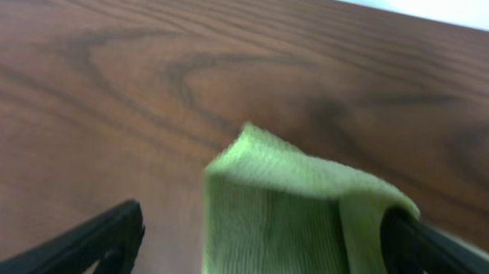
Question: Find: distance between gripper tips and the green cloth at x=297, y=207.
Answer: about 7.9 cm

